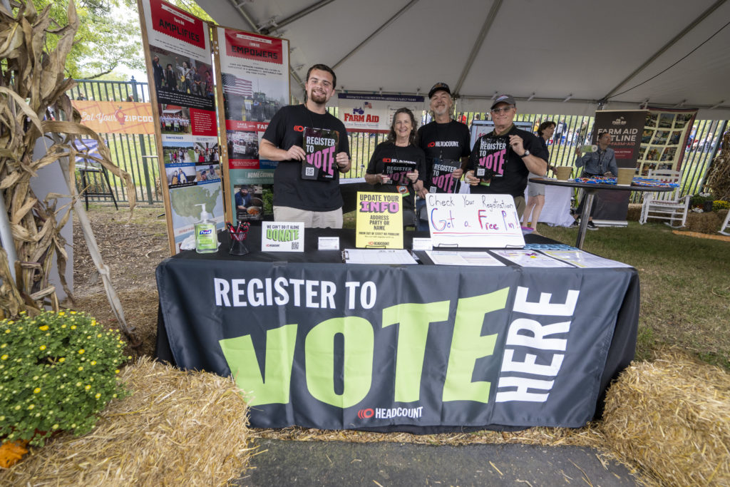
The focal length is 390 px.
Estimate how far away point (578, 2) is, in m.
3.095
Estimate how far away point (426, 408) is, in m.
1.496
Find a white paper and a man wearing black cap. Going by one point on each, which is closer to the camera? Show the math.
White paper: pixel (584, 259), depth: about 152.7 cm
Man wearing black cap: pixel (443, 141), depth: about 237.2 cm
Compare the depths: 152.7 < 237.2
Closer: white paper
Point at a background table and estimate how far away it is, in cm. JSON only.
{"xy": [397, 336], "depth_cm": 143.2}
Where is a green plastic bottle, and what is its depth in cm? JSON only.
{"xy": [205, 233], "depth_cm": 143.0}
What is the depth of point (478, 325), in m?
1.436
